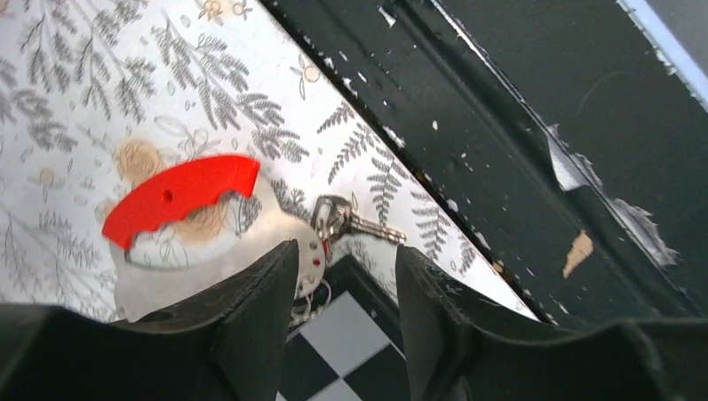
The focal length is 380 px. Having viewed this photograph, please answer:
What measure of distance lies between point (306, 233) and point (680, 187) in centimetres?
19.2

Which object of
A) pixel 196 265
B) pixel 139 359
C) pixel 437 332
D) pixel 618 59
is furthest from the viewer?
pixel 196 265

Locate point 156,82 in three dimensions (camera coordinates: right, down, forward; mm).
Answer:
(-112, -67, 214)

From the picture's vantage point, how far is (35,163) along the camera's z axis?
0.23 m

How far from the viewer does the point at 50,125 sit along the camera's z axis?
22.6cm

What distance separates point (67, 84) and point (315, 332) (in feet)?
0.67

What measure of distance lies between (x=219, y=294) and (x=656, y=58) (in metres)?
0.22

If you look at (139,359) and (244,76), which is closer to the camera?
(139,359)

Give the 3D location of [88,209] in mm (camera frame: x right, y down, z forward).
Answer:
(-165, 6, 232)

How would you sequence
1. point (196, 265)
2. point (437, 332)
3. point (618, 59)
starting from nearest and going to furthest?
point (437, 332) < point (618, 59) < point (196, 265)

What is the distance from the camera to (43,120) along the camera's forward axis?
226 millimetres

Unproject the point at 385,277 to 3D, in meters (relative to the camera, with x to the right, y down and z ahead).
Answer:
(0.017, 0.043, 0.214)

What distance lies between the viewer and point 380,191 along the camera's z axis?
0.688ft

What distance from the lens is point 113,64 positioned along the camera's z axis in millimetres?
216

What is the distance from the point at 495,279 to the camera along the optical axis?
0.21m

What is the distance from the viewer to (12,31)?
219 mm

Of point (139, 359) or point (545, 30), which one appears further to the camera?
point (545, 30)

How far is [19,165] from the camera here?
0.765ft

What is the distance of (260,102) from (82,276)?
0.537 feet

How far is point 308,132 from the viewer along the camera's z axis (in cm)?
20.9

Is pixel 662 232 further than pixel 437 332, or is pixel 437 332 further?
pixel 662 232

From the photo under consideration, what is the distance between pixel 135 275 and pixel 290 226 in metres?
0.11

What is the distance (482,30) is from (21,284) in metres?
0.32
